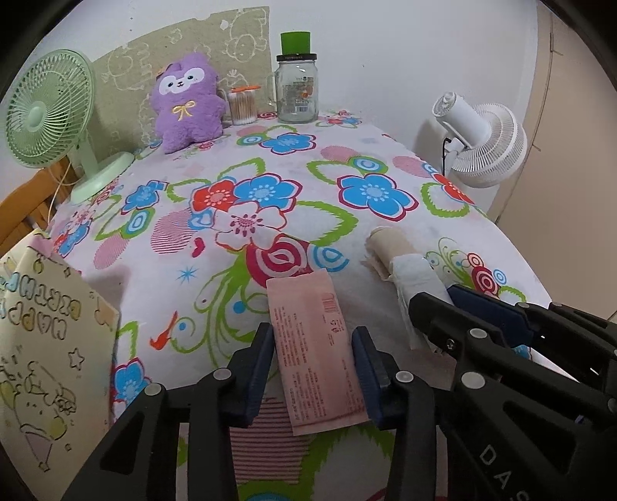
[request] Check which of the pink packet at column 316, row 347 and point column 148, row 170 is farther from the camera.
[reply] point column 148, row 170
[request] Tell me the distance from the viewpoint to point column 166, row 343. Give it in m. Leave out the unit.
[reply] 0.130
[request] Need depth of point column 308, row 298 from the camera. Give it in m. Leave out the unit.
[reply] 0.133
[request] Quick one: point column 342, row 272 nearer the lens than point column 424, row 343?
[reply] No.
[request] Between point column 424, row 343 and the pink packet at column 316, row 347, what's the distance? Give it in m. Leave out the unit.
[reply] 0.057
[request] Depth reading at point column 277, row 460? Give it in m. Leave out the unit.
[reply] 0.090
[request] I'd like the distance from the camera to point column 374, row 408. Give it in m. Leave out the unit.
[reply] 0.070
